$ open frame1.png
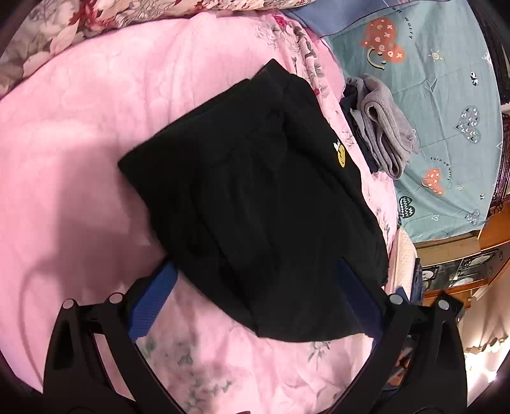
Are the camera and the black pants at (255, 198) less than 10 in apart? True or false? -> true
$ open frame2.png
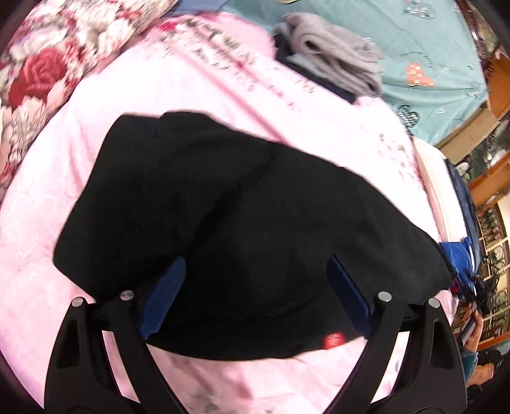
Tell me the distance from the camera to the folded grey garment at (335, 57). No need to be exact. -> Depth: 12 in.
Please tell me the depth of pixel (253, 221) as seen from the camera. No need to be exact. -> Approximately 5 in.
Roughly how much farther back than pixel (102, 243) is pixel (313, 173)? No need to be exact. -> It's 3 in farther away.
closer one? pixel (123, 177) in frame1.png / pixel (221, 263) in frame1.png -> pixel (123, 177) in frame1.png
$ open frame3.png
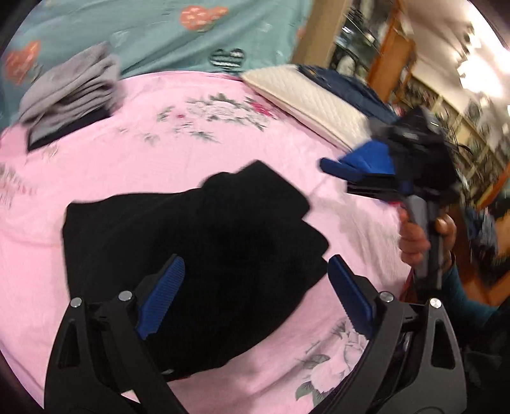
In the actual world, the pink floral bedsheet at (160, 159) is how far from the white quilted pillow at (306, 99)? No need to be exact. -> 19 in
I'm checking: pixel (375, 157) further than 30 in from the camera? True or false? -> false
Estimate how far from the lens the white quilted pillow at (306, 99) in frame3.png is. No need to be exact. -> I'd say 21 in.
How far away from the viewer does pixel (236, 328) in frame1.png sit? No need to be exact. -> It's 5 in away.
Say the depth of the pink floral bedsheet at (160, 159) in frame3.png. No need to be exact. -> I'd say 12 in.
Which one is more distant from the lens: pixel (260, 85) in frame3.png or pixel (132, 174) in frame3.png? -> pixel (260, 85) in frame3.png
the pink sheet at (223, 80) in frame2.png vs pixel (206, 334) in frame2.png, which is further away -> The pink sheet at (223, 80) in frame2.png is further away.
